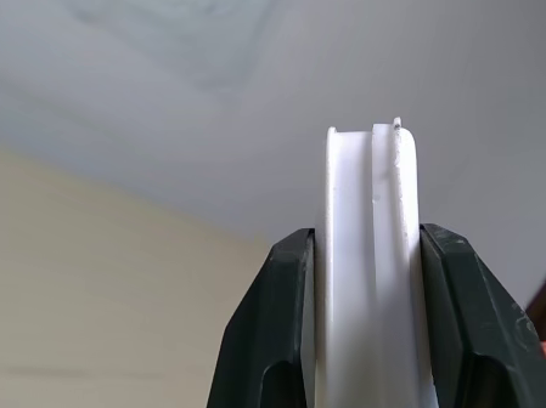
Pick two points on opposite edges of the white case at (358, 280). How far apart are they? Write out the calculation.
Real span ≈ 2.1 cm
Endpoints: (323, 284), (420, 275)
Span in pixels = √((420 - 323)² + (284 - 275)²) = 97 px
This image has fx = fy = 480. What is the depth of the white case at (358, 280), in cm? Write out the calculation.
Distance = focal length × real span / span in pixels = 480 × 2.1 / 97 = 10.4 cm
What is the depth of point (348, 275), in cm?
10.5
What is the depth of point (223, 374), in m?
0.075
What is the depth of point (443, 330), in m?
0.087
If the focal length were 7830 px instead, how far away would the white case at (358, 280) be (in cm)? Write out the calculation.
Distance = focal length × real span / span in pixels = 7830 × 2.1 / 97 = 169.5 cm
